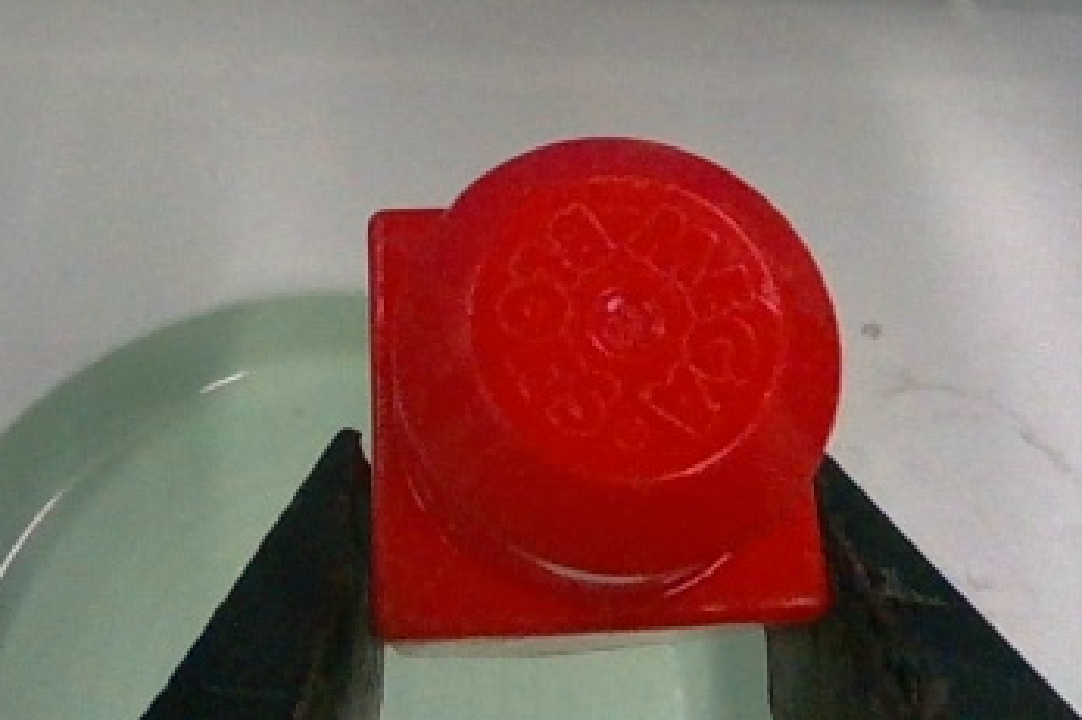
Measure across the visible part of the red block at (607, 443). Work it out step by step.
Real size ≈ 3.2 cm
Endpoints: (601, 138), (611, 631)
Size in the image = √((611 - 601)² + (631 - 138)²) = 493 px
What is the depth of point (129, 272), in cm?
33.2
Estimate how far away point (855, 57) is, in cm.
42.1
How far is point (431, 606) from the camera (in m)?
0.081
